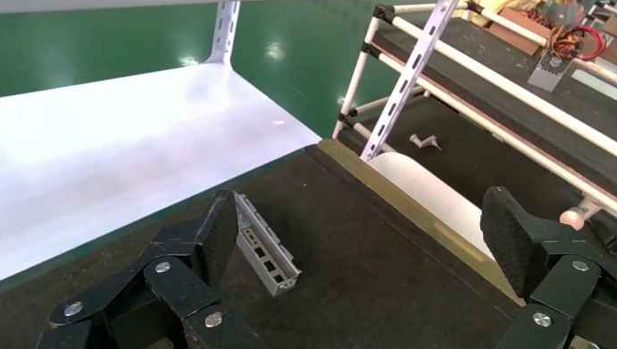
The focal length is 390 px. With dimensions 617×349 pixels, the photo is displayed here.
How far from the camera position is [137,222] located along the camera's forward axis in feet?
1.435

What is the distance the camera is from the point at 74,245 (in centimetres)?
51.2

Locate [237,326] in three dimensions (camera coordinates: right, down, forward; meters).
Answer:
(-0.015, 0.033, 0.084)

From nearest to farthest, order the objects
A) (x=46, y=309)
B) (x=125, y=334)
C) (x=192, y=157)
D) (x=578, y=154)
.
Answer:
1. (x=125, y=334)
2. (x=46, y=309)
3. (x=192, y=157)
4. (x=578, y=154)

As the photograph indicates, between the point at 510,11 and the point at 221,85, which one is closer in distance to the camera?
the point at 221,85

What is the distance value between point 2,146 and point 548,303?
0.735m

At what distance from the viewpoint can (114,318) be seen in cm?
9.8

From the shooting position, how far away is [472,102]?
1.025m

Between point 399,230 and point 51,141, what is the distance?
559 mm

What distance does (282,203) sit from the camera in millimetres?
495

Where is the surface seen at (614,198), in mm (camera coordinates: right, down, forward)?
(727, 57, 858)

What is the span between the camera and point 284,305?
384 millimetres

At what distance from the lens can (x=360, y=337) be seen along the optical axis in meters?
0.373

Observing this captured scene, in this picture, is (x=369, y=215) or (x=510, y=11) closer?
(x=369, y=215)

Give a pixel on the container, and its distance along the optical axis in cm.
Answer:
(265, 249), 42.3 cm

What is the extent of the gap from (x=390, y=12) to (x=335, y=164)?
0.747 m

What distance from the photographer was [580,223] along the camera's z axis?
1278mm

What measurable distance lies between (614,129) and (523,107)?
0.372 meters
